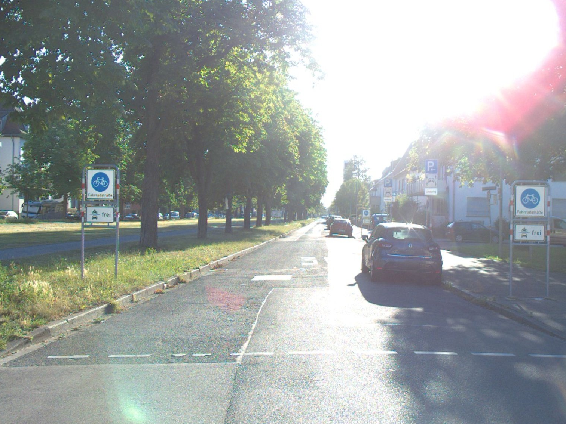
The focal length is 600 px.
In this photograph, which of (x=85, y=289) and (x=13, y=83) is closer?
(x=85, y=289)

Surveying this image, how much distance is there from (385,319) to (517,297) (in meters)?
4.06

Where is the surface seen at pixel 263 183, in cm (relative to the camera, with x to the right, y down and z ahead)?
(-167, -239, 5235)

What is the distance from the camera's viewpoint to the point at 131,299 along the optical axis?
37.6ft

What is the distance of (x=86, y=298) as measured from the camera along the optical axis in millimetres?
10687

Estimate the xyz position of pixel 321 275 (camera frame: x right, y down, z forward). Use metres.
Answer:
(1.10, 1.75, 17.36)

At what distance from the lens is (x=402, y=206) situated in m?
50.0

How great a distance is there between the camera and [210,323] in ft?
31.1

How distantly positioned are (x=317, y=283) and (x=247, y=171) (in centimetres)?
2629

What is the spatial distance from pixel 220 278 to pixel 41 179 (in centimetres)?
6332

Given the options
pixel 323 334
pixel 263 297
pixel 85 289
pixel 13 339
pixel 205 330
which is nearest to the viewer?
pixel 13 339

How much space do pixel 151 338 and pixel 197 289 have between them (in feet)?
19.8

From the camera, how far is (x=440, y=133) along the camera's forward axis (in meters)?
26.3

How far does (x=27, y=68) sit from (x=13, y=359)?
8482 millimetres

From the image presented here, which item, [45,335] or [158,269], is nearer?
[45,335]

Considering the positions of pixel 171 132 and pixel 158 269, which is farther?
pixel 171 132

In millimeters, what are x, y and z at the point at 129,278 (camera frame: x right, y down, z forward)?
(-3328, 1386, 13162)

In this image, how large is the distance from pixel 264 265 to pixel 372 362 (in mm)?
15081

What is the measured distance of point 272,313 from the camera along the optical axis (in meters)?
10.3

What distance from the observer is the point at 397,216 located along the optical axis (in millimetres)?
54835

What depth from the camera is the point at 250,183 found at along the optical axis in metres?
41.4

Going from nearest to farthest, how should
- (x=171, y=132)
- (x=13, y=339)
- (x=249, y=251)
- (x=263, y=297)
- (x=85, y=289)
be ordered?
1. (x=13, y=339)
2. (x=85, y=289)
3. (x=263, y=297)
4. (x=171, y=132)
5. (x=249, y=251)

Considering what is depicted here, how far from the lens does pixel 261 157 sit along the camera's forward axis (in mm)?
39631
